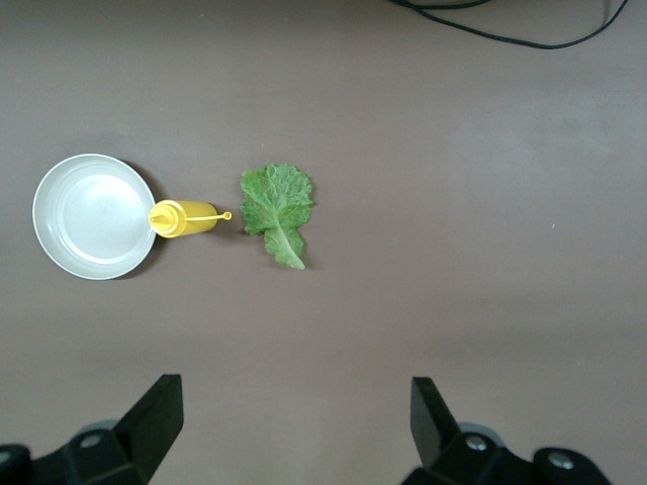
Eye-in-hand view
Input: What is the distance between the camera and the table at (293, 414), in mm? Just the number.
Output: 664
Input: What is the distance between the camera and the point at (273, 252), in mm? Just the number.
Output: 616
Input: What is the distance between the camera and the point at (368, 190), in mm? Just the number.
Output: 624
Input: What is the distance between the camera and the point at (111, 186), in mm? Just the number.
Output: 623
Input: What is the distance between the camera and the point at (36, 264), in mm? Just the number.
Output: 645
